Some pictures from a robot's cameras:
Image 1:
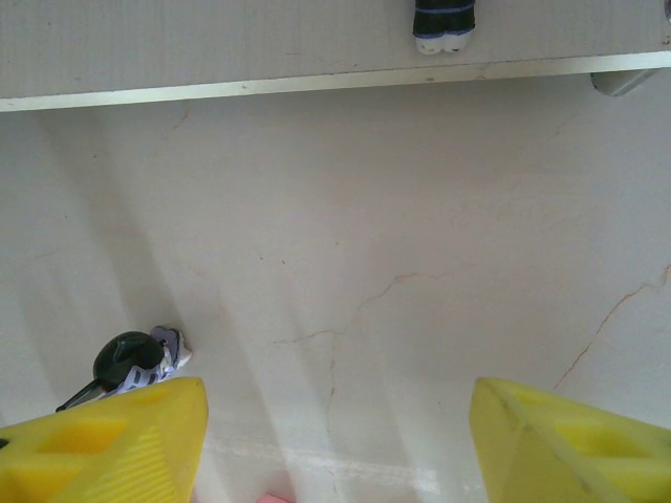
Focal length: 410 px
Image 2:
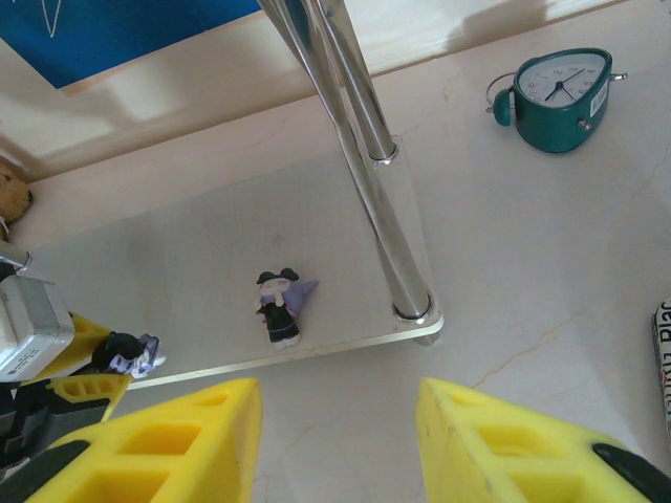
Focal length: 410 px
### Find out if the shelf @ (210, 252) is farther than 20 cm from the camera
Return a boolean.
true

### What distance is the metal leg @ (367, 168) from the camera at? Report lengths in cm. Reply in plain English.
The metal leg @ (367, 168) sits about 17.8 cm away.

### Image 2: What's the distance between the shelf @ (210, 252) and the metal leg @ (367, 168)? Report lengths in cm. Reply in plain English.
26.5 cm

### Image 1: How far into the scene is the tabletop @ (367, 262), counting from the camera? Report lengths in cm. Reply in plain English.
23.6 cm.

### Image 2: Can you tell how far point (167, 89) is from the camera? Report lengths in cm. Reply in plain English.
The camera is 58.4 cm from point (167, 89).

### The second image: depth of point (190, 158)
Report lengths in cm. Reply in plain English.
I'd say 60.0 cm.

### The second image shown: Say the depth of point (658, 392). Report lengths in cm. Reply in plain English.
Its depth is about 28.1 cm.

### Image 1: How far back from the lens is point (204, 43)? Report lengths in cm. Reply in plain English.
I'd say 18.2 cm.

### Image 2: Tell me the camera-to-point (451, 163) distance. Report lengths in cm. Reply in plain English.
Approximately 43.8 cm.

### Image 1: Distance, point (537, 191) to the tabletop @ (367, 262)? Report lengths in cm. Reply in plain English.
~10.1 cm

